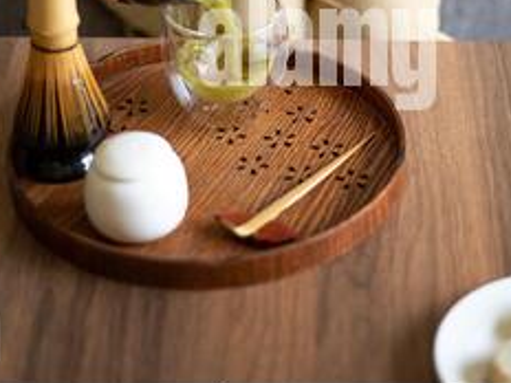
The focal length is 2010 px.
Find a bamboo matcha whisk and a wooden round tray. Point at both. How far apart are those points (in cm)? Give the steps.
Bamboo matcha whisk: at (56, 84), depth ~ 114.5 cm
Wooden round tray: at (236, 177), depth ~ 118.9 cm
Difference across the image ~ 11.5 cm
Depth difference = 118.9 - 114.5 = 4.4 cm
Distance = sqrt(difference across the image**2 + depth difference**2) = sqrt(11.5**2 + 4.4**2) = 12.3 cm
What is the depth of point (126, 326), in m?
1.079
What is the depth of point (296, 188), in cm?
117.0
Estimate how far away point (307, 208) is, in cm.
116.0
